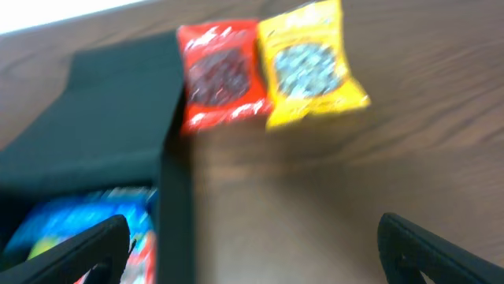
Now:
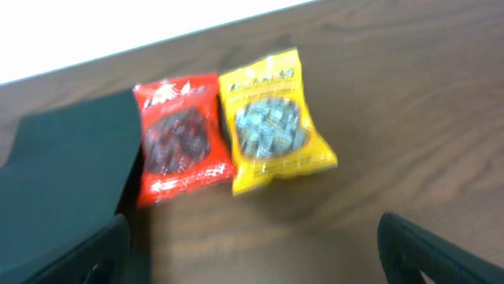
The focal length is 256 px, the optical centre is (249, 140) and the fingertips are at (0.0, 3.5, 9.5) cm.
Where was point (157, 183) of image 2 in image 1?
[200, 114]
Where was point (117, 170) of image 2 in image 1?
[165, 100]
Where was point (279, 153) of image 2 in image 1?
[313, 93]
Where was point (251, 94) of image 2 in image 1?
[290, 39]
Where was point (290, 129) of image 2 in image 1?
[326, 72]
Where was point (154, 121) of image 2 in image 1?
[198, 59]
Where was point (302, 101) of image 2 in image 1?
[339, 47]
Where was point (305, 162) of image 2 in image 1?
[338, 103]
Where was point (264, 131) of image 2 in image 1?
[301, 73]
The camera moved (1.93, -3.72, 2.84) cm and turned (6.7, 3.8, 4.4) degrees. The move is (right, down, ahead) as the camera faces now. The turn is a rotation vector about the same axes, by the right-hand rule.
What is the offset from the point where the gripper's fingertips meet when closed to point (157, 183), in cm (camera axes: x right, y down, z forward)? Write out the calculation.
In image 1: (200, 114)
Lens distortion: small
With the camera's turn undone = (200, 114) rotated by (-6.7, -3.8, -4.4) degrees = (182, 148)
Parallax in y = 148 - 183 = -35 px
Pixels from centre = 148 - 140 = 8 px
Depth = (focal length * move down - pixels from centre * move ahead) / parallax = (256 * (-3.72) - 8 * 2.84) / (-35) = (-952.32 - 22.72) / (-35) = -975.04 / (-35) = 27.9 cm
Right of the camera = (x - centre x) * depth / focal length = (157 - 249) * 27.9 / 256 = -10.0 cm
Down from the camera = (y - centre y) * depth / focal length = (183 - 140) * 27.9 / 256 = 4.7 cm
From the fingertips = (right, down, depth) - fingertips = (-10.0, 4.7, 27.9) - (0.0, 3.5, 9.5) = (-10.0, 1.2, 18.4) cm
Between the fingers? no
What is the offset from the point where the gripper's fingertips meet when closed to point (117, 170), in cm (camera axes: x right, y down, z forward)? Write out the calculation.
In image 1: (165, 100)
Lens distortion: small
With the camera's turn undone = (165, 100) rotated by (-6.7, -3.8, -4.4) degrees = (145, 137)
Parallax in y = 137 - 170 = -33 px
Pixels from centre = 137 - 140 = -3 px
Depth = (focal length * move down - pixels from centre * move ahead) / parallax = (256 * (-3.72) - (-3) * 2.84) / (-33) = (-952.32 - (-8.52)) / (-33) = -943.8 / (-33) = 28.6 cm
Right of the camera = (x - centre x) * depth / focal length = (117 - 249) * 28.6 / 256 = -14.7 cm
Down from the camera = (y - centre y) * depth / focal length = (170 - 140) * 28.6 / 256 = 3.4 cm
From the fingertips = (right, down, depth) - fingertips = (-14.7, 3.4, 28.6) - (0.0, 3.5, 9.5) = (-14.7, -0.1, 19.1) cm
Between the fingers? no
